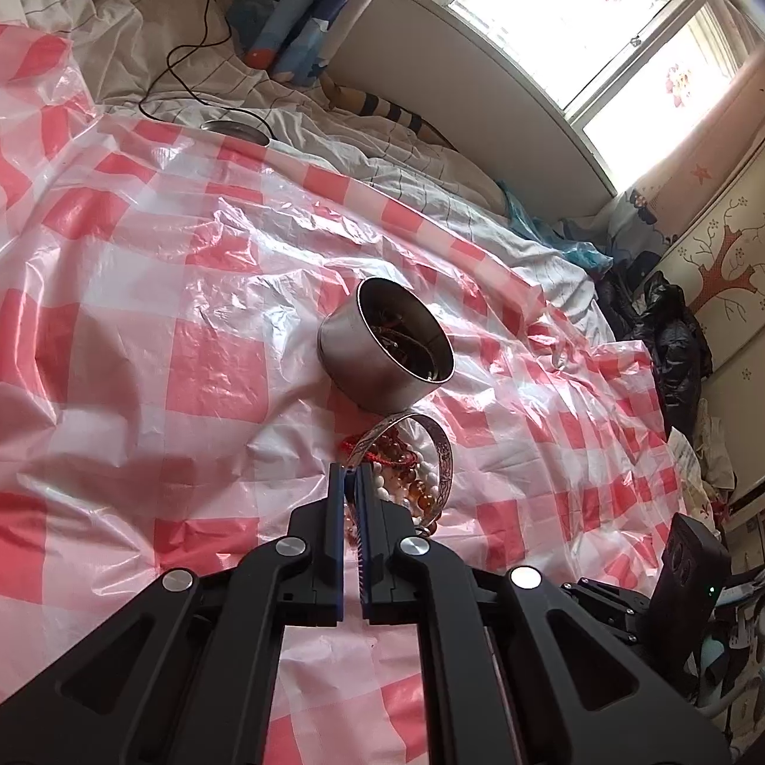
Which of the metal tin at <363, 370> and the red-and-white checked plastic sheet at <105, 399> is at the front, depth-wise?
the red-and-white checked plastic sheet
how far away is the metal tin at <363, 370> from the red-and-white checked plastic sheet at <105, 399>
0.160 metres
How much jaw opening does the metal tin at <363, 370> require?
0.087 metres
